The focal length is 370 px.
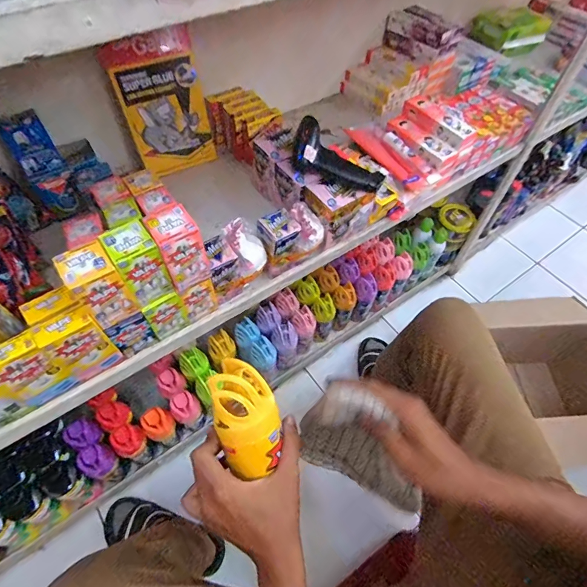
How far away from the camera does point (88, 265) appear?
40.0 cm

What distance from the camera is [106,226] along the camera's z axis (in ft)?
1.84

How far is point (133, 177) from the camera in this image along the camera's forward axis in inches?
24.21

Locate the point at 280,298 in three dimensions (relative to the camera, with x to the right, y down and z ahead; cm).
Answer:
(-3.3, 1.3, 94.4)

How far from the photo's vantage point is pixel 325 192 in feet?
1.95

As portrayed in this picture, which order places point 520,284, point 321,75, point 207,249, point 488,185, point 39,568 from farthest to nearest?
1. point 321,75
2. point 520,284
3. point 488,185
4. point 39,568
5. point 207,249

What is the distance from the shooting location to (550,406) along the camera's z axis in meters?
1.02

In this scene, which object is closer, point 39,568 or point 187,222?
point 187,222

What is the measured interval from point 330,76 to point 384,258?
3.588ft

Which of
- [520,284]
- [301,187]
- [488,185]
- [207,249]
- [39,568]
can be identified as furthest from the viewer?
[520,284]

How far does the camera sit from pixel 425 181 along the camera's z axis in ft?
2.21

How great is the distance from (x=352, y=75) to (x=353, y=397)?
0.85 m

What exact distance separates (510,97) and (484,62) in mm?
180

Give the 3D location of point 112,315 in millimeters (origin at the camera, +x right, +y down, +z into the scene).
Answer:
(-222, 27, 454)

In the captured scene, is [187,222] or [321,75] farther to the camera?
[321,75]

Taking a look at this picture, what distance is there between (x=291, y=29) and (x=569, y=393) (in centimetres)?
169.4

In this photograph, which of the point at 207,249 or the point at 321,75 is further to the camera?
the point at 321,75

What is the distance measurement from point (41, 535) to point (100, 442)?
23.6 cm

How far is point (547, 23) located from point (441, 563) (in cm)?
138.0

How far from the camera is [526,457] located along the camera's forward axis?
47.8cm

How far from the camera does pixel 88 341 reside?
456mm

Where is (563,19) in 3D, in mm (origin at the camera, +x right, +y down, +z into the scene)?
(801, -812, 1099)

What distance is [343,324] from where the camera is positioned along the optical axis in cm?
106.5
